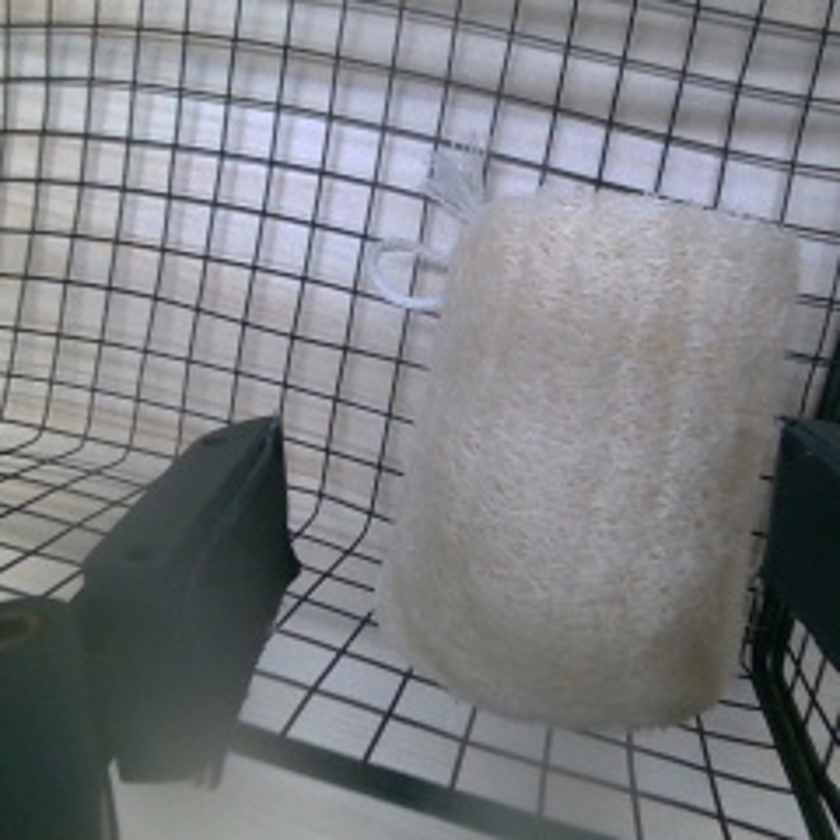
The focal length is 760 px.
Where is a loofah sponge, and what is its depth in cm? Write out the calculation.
Pixel: (561, 579)
Edges: (536, 718), (649, 202)
Apparent size = √((649 − 536)² + (718 − 202)²) = 528 px
True size ≈ 7.8 cm
Distance = focal length × true size / apparent size = 760 × 7.8 / 528 = 11.2 cm
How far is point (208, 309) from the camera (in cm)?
19.0
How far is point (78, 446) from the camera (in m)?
0.203
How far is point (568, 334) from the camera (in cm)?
11.0
